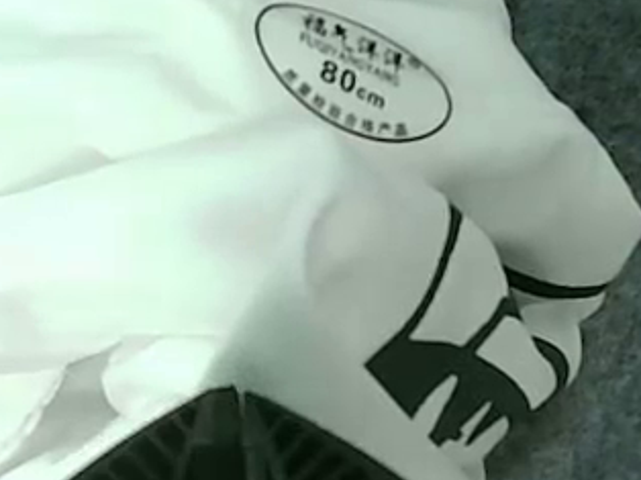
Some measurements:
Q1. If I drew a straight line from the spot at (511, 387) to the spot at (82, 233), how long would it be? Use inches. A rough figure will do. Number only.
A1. 3

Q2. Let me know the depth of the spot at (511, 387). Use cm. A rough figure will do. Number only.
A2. 16

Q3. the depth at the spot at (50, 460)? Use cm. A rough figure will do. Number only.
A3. 17

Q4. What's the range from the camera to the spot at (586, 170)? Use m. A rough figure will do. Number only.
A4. 0.16

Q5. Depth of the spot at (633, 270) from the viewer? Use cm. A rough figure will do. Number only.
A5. 21

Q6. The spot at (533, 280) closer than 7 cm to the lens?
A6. No

